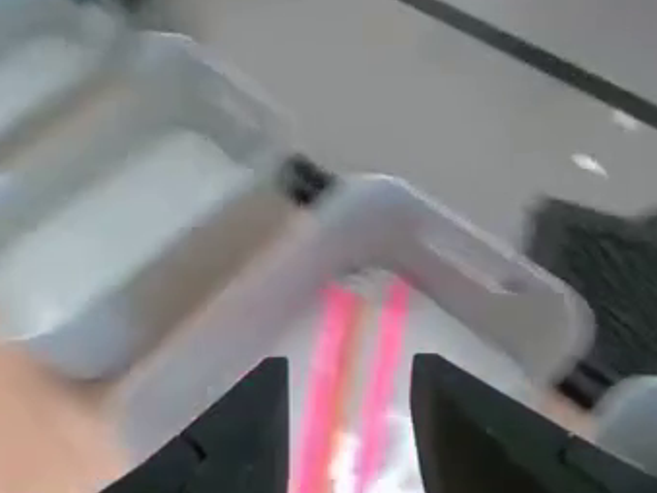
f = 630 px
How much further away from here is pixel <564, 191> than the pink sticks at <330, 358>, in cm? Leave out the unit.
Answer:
110.3
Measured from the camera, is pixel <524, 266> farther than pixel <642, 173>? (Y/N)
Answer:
N
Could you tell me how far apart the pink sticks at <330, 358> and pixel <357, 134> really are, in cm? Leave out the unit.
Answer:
124.8
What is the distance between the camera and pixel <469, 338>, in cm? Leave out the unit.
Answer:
36.5
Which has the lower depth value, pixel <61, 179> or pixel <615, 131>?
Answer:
pixel <61, 179>
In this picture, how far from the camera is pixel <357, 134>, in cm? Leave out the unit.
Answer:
155.9
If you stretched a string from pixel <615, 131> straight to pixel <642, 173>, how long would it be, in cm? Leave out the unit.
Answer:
13.6
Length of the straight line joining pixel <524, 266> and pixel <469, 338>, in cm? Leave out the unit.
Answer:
7.3
